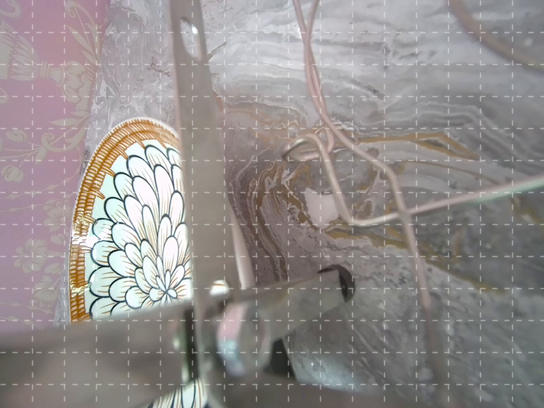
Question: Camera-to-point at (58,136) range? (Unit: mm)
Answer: 353

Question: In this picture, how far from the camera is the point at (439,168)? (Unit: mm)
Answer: 95

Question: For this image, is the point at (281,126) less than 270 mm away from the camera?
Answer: Yes.

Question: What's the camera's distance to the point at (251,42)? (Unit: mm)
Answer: 157

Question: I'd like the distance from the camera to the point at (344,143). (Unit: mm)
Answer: 116

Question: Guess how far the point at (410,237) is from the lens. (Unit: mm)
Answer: 98

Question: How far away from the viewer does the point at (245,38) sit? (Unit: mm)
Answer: 160

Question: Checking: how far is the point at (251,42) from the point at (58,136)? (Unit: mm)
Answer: 394

